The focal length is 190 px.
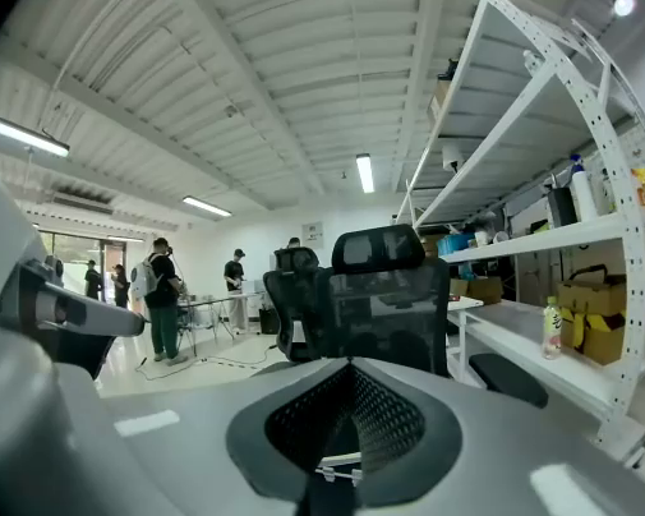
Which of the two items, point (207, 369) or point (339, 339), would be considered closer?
point (339, 339)

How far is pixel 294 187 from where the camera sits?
3878 mm

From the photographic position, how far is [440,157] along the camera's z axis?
4.145ft

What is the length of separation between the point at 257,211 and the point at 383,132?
3.283 meters

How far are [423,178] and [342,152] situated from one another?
1592 millimetres

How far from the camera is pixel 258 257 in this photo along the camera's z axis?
14.131 ft

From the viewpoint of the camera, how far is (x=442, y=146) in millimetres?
1103

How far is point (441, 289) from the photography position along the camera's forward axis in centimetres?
56.7

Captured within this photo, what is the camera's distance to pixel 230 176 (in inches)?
125.87

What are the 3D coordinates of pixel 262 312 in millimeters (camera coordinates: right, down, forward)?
(-1095, 965, 3398)

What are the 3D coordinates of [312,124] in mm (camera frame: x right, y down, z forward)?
(-170, -1658, 2166)

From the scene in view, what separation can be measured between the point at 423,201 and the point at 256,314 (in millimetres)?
3869

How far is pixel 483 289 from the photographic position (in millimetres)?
1075

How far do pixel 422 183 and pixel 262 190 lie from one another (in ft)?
10.423

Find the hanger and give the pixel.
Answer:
[337,466]

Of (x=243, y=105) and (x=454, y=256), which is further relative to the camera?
(x=243, y=105)

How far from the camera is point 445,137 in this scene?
101.1 cm

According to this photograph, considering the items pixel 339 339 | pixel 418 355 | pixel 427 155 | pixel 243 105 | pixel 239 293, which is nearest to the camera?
pixel 418 355
